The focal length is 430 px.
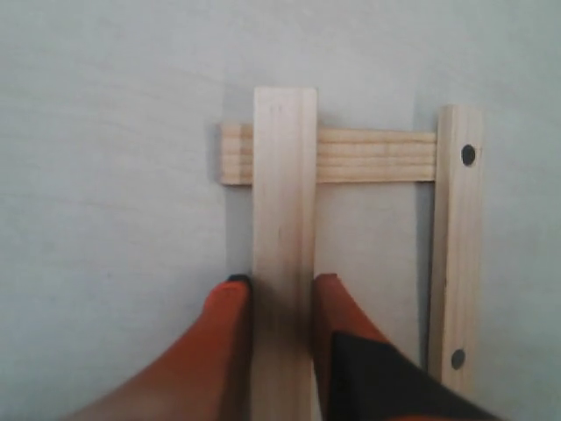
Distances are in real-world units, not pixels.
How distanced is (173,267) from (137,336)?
0.065ft

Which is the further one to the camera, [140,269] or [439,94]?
[439,94]

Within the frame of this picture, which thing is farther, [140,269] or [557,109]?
[557,109]

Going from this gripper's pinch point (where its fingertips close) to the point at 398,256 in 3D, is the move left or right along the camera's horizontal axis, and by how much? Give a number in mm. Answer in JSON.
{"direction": "right", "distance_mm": 42}

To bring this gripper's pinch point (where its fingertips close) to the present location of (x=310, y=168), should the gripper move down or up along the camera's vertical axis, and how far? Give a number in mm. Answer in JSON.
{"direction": "up", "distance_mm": 38}

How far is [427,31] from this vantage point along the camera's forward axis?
0.167m

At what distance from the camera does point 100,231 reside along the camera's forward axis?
0.361ft

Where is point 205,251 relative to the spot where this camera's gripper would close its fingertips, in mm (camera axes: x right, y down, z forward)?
(-23, -15, 4)

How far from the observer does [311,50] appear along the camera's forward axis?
0.464ft

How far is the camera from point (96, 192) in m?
0.110

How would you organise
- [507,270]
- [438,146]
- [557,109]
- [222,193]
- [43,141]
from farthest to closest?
[557,109] > [507,270] > [438,146] > [222,193] > [43,141]

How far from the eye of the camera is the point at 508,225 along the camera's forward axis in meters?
0.186

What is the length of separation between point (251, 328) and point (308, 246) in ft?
0.116

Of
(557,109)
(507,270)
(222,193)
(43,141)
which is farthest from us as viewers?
(557,109)

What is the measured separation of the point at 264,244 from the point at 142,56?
0.060m

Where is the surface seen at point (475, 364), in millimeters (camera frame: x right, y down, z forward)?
(79, 70, 175)

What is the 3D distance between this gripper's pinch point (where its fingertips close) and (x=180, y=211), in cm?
3.9

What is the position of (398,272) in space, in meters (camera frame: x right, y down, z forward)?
(0.043, 0.029, 0.156)

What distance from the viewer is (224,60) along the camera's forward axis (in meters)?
0.127

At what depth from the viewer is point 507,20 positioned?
0.190 metres

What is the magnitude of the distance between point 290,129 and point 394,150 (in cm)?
5.0

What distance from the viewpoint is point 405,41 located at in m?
0.161

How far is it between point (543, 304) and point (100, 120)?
0.649 ft

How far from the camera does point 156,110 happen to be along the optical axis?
11.7 cm

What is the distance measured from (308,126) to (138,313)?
6.7 centimetres

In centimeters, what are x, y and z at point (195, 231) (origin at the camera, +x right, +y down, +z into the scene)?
(-2.4, 1.1, 12.2)

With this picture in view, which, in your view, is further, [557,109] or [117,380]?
[557,109]
